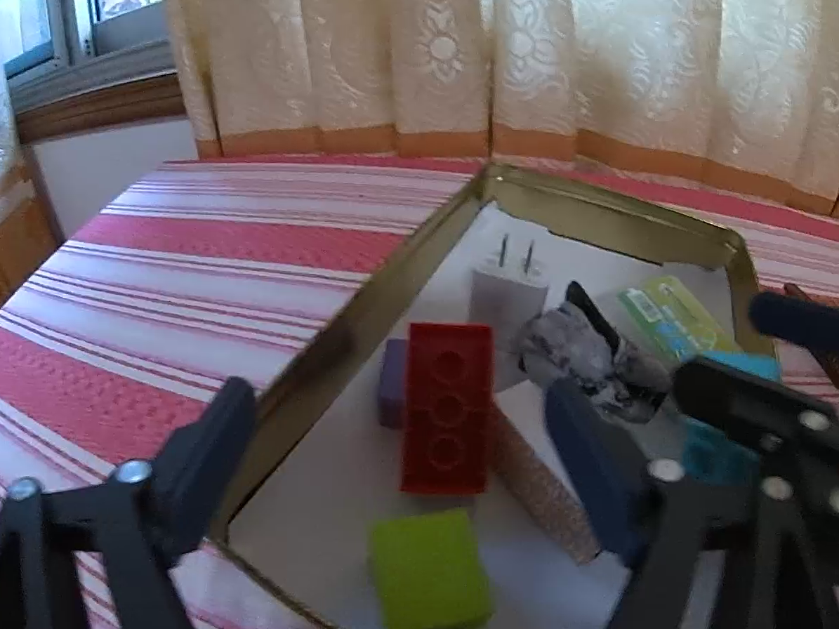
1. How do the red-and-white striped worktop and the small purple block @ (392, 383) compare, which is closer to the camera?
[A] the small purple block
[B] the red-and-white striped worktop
[A]
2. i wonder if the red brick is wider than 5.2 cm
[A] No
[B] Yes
[A]
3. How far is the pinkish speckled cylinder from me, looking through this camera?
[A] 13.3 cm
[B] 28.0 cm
[A]
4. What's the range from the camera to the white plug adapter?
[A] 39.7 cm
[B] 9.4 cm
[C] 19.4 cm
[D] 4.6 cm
[C]
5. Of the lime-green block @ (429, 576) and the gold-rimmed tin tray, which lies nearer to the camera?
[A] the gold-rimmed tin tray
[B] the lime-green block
[B]
